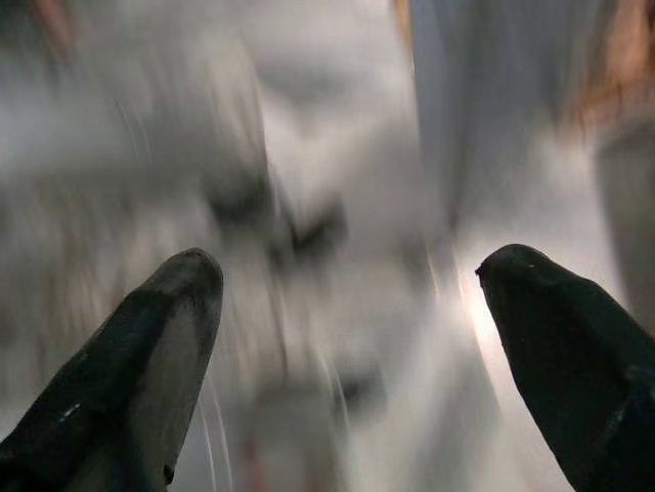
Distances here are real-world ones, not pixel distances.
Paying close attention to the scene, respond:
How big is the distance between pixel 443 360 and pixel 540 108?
0.53 metres

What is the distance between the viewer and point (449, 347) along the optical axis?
745 mm

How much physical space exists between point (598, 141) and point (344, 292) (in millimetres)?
580

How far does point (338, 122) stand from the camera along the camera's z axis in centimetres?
88.9

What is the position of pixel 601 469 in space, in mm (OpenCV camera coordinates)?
(42, 35, 64)

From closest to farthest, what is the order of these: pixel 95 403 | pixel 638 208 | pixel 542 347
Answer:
pixel 95 403 → pixel 542 347 → pixel 638 208

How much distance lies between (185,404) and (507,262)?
0.07 meters

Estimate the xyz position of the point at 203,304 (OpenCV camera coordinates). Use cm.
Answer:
(-2.6, 1.3, 8.6)

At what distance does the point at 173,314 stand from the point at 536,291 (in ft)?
0.22

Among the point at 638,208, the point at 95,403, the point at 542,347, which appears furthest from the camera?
the point at 638,208

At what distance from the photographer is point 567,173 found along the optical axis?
80.4cm

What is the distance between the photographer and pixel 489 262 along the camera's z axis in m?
0.10

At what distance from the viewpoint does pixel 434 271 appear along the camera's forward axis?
791 millimetres

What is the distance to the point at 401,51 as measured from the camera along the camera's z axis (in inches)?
34.48

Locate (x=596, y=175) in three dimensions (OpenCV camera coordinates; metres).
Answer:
(0.520, -0.132, 0.800)

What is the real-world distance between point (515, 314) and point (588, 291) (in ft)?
0.06

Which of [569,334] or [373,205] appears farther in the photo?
[373,205]

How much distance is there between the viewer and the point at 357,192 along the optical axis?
2.805 ft

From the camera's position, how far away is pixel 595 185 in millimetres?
797

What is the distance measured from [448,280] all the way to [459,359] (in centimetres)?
14.3

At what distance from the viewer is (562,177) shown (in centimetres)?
80.2

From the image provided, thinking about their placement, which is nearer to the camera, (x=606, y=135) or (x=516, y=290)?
(x=516, y=290)

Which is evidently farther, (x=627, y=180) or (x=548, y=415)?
(x=627, y=180)
